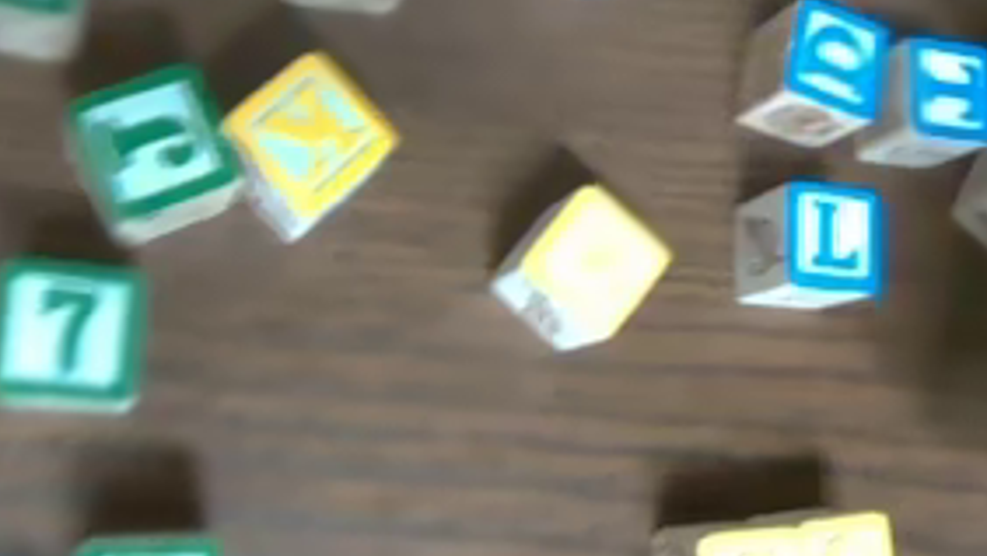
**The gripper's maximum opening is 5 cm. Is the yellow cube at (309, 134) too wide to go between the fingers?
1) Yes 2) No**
2

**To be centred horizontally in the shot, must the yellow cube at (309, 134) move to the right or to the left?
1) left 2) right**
2

